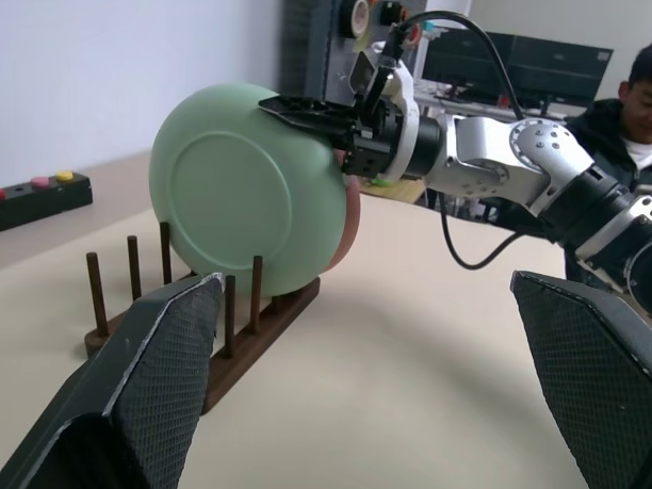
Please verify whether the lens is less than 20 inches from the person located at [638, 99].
Nope.
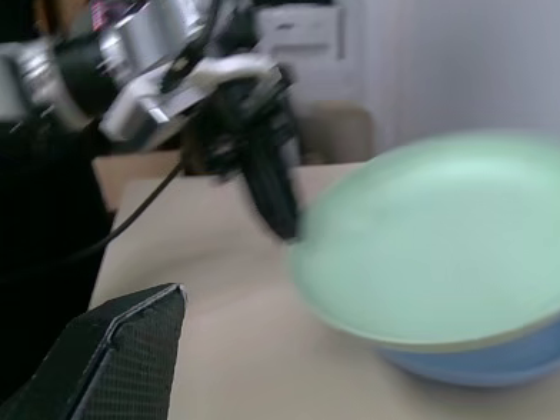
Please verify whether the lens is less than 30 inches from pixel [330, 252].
Yep.
